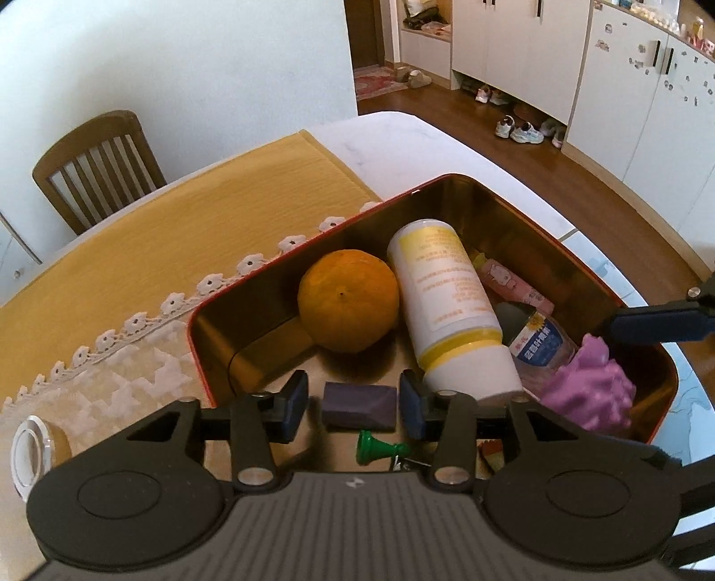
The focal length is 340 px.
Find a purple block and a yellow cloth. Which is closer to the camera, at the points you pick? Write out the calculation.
Purple block: pixel (351, 406), depth ~ 15.8 cm
Yellow cloth: pixel (274, 192), depth ~ 29.4 cm
Depths: 15.8 < 29.4
Answer: purple block
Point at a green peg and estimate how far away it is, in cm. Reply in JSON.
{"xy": [371, 448], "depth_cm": 14.7}
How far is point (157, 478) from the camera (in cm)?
5.1
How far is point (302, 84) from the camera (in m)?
0.912
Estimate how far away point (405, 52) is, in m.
2.185
